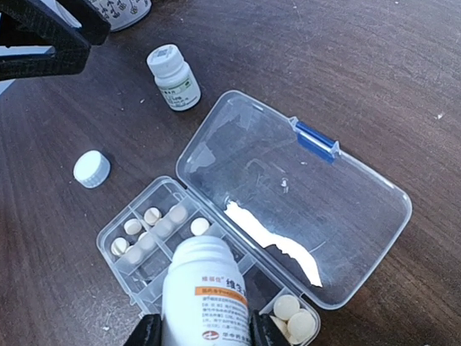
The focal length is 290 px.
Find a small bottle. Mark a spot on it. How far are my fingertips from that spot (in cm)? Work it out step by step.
Where the fingertips would meet: at (206, 327), depth ≈ 9.2 cm
Small bottle: at (176, 83), depth ≈ 20.9 cm
Forward = object depth - fingertip depth = 20.9 - 9.2 = 11.7 cm
Right of the fingertips ≈ -2.1 cm
Down from the fingertips ≈ -12.3 cm
Straight-line distance = sqrt(forward^2 + right^2 + down^2) = sqrt(11.7^2 + (-2.1)^2 + (-12.3)^2) = 17.1 cm
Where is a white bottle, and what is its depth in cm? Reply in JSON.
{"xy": [207, 336], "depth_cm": 7.6}
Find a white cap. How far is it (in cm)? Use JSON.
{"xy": [92, 167], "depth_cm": 21.5}
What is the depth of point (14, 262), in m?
0.207
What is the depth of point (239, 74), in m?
0.237
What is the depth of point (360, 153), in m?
0.163
